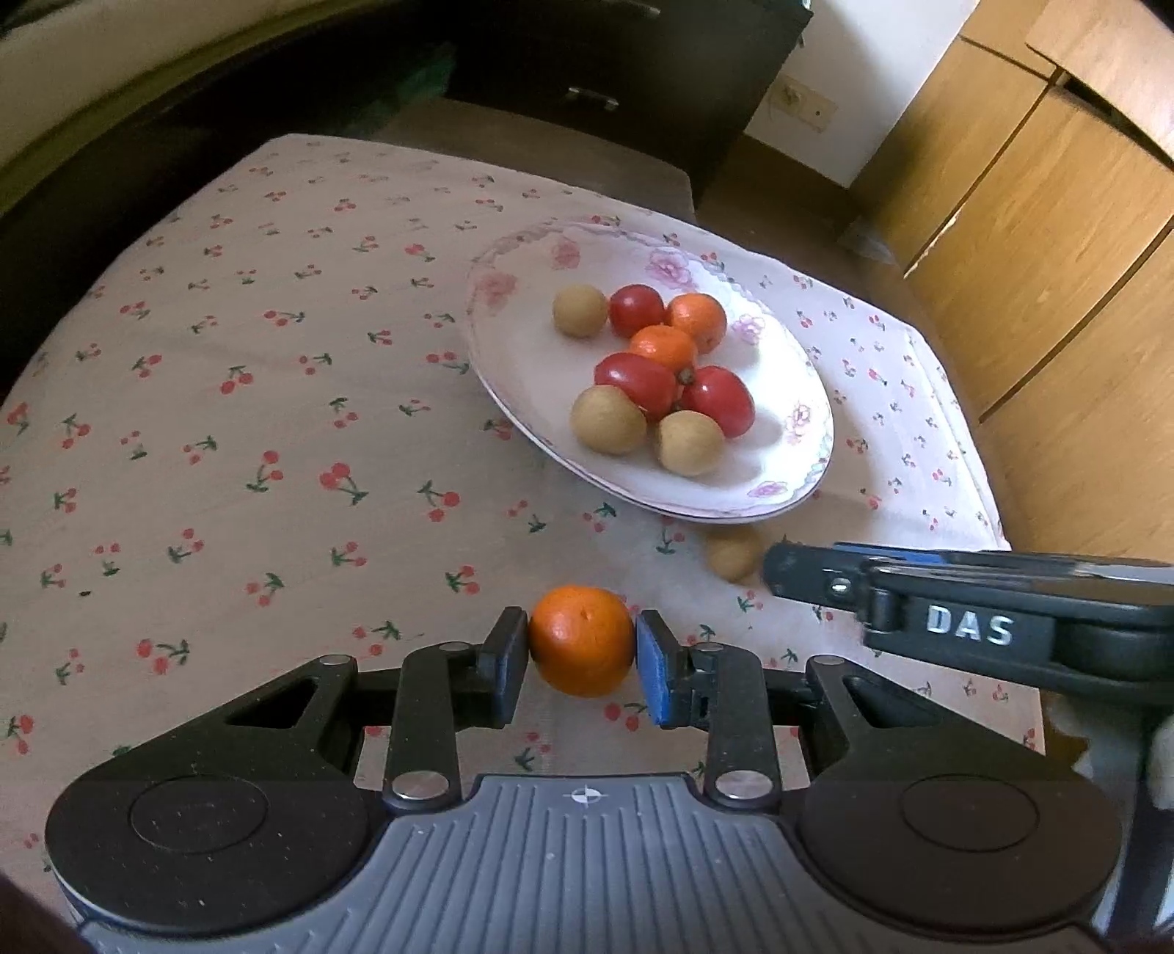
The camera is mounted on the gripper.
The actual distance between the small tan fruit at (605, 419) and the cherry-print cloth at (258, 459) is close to 13.4 cm.
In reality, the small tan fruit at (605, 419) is 3.0 cm wide.
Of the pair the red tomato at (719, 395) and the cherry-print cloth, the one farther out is the red tomato.
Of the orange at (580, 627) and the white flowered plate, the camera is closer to the orange.
